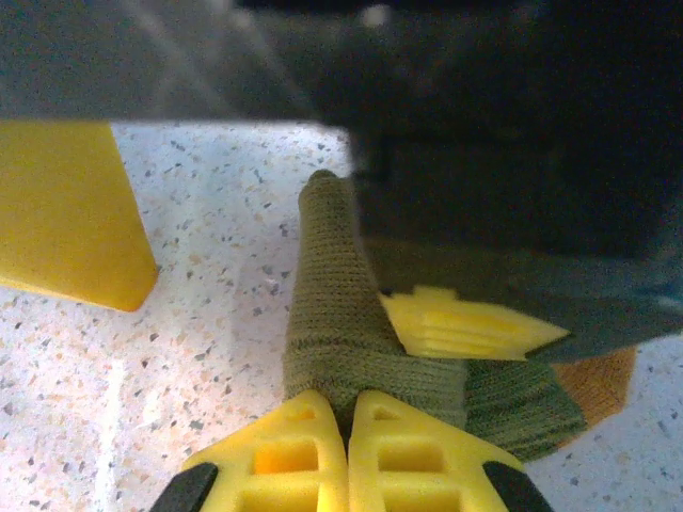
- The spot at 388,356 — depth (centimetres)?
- Maybe 9.2 cm.
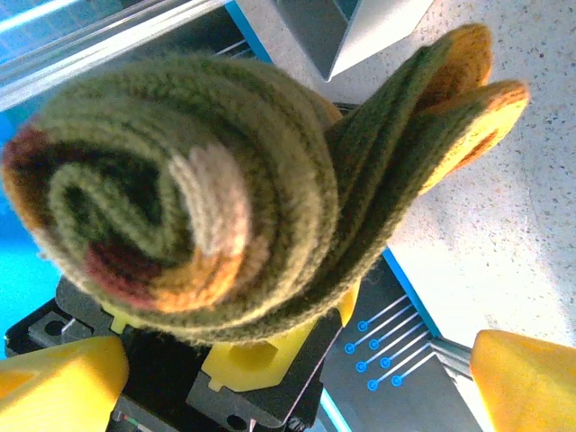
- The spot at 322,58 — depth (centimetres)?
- Maybe 25.0 cm.
